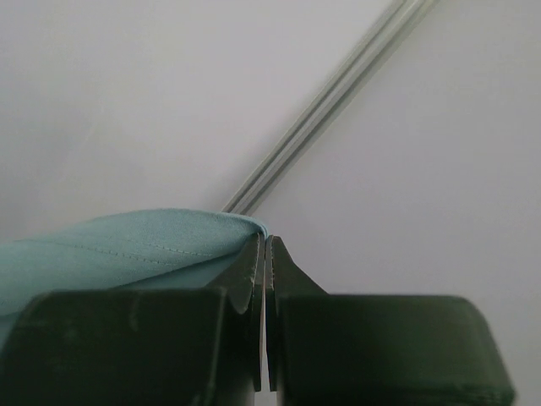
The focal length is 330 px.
> Tell me the distance between the point at <118, 207> and the point at <527, 120>. [centimeters] Answer in JSON.
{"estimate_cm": 52.3}
> How far does the camera sit from the point at <527, 120> (centimeters)? Answer in JSON.
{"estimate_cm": 32.2}
> Measure the point at <73, 286> to the point at <167, 184>, straight line. [centimeters] Answer in JSON.
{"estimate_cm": 35.7}
> Which of the point at <167, 184> and the point at <14, 114> is at the front, depth-wise? Answer in JSON.
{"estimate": "point at <14, 114>"}
> The point at <118, 207> — depth (centimeters)? Answer in JSON.
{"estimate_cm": 50.0}
> How far from the camera would you say the point at <424, 27> is (centimeters)? Answer in JSON.
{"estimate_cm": 41.5}
> Compute the depth of the point at <73, 286> in camera coordinates. [centimeters] Answer in JSON.
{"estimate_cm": 15.5}
> Measure the point at <85, 250> to the point at <424, 27>, straight line. [centimeters] Answer in JSON.
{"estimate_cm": 45.5}
